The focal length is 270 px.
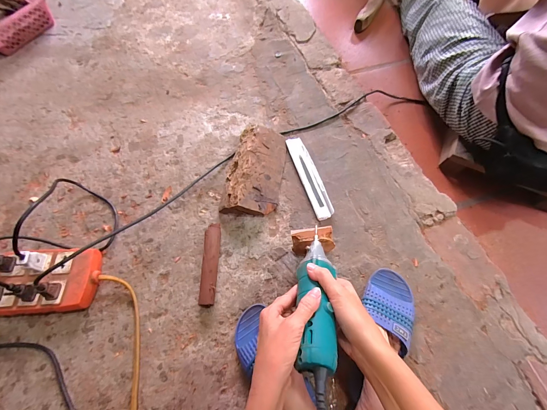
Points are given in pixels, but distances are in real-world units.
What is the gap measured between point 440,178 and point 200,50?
77.8 cm

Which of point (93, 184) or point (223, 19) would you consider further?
point (223, 19)

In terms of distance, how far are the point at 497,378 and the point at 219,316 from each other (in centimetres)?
47.3

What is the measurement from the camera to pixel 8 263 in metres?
0.470

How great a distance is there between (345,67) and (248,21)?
0.342 m

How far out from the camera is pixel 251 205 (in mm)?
541

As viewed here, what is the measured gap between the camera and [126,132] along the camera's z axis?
0.679 m

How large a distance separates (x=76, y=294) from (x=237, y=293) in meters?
0.272

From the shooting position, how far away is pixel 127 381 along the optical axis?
43.7cm

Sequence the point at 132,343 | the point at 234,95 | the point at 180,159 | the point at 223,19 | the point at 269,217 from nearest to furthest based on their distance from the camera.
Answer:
the point at 132,343 → the point at 269,217 → the point at 180,159 → the point at 234,95 → the point at 223,19

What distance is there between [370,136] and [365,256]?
286 millimetres

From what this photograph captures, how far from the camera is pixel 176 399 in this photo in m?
0.426

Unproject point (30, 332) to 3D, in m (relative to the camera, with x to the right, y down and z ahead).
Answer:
(-0.418, 0.220, 0.462)

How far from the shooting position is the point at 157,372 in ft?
1.449

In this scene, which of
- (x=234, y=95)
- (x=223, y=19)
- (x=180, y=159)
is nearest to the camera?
(x=180, y=159)

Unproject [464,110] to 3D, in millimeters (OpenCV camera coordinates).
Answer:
(434, -216, 610)

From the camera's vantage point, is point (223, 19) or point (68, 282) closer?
point (68, 282)

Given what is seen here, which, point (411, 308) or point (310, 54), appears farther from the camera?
point (310, 54)

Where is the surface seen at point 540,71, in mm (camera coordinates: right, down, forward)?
(453, -227, 455)

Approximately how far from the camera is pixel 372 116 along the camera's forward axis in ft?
2.177

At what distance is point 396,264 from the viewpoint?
0.520 m

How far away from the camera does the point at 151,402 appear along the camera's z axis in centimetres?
42.4

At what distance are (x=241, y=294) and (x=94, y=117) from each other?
2.018 ft
